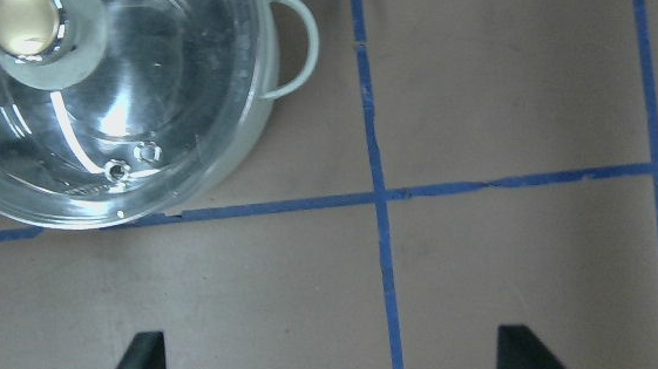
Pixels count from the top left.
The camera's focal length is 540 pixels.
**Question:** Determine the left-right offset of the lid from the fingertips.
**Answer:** Left 12.4 cm.

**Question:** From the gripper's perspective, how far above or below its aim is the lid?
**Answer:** Up 10.0 cm.

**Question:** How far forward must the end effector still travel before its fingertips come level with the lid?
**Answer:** 15.1 cm.

